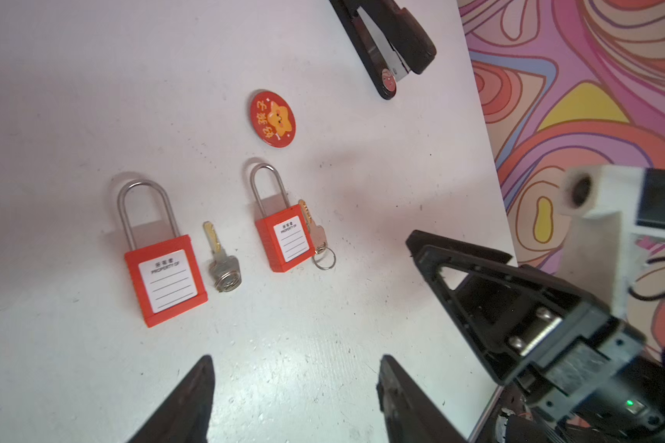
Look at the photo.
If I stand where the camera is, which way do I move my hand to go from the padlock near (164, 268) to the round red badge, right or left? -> Right.
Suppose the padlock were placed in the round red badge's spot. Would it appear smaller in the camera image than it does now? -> Yes.
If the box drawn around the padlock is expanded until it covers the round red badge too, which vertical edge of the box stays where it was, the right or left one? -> Left.
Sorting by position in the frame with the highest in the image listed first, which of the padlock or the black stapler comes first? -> The black stapler.
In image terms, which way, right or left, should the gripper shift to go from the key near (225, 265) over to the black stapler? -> Right.
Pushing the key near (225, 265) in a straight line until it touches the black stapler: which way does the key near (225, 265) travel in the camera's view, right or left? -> Right.
